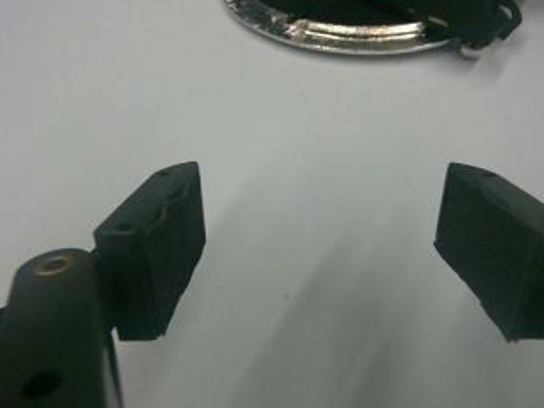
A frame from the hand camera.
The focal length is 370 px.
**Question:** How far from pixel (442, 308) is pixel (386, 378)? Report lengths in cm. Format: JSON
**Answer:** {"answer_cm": 3.0}

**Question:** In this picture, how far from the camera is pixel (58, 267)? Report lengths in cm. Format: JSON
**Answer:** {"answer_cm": 7.3}

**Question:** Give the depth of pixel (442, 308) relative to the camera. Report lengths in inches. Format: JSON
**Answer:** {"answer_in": 4.7}

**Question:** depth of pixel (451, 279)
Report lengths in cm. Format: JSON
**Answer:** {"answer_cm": 12.3}

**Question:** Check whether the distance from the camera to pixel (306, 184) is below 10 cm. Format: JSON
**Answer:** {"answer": false}

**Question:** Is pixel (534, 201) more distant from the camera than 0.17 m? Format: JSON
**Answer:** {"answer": false}

